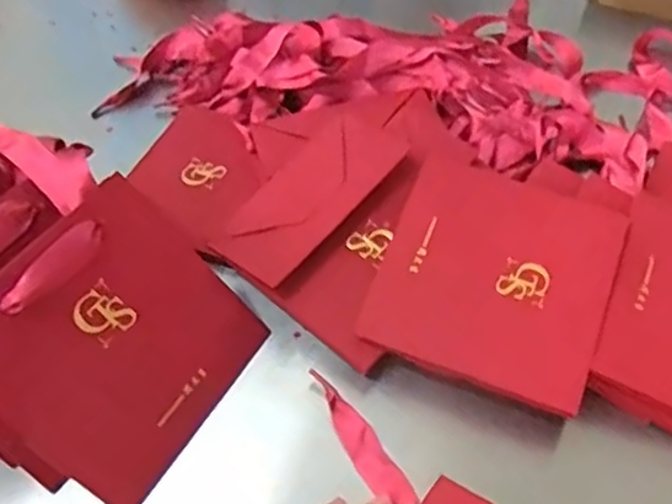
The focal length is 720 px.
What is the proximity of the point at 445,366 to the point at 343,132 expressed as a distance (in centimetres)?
18.1

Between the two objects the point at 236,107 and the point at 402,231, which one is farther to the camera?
the point at 236,107

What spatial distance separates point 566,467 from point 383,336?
143mm

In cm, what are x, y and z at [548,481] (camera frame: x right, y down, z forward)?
(13.3, 14.4, 44.3)

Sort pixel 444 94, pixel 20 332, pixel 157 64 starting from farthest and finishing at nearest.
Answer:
1. pixel 157 64
2. pixel 444 94
3. pixel 20 332

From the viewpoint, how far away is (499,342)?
431 mm

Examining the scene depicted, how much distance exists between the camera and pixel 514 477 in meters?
0.447

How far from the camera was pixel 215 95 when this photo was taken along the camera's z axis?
1.994 ft

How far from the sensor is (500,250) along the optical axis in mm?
450

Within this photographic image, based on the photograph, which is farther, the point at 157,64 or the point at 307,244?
the point at 157,64

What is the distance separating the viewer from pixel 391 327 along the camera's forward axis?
1.438 feet

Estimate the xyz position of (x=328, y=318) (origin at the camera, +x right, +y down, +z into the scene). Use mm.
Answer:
(-4, 42, 451)

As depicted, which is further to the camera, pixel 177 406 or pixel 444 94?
pixel 444 94

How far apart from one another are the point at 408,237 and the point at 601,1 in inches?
24.39

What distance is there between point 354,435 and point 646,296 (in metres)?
0.202

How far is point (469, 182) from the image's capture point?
0.486m

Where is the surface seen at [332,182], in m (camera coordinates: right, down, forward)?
(-0.002, -0.047, 0.481)

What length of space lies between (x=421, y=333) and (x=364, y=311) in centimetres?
3.8

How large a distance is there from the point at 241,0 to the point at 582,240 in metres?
0.645

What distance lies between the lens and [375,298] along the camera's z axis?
446 millimetres

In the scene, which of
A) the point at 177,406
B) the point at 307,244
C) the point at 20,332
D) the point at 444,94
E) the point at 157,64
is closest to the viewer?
the point at 20,332

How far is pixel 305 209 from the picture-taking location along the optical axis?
0.476 meters

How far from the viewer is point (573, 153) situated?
55.0 cm
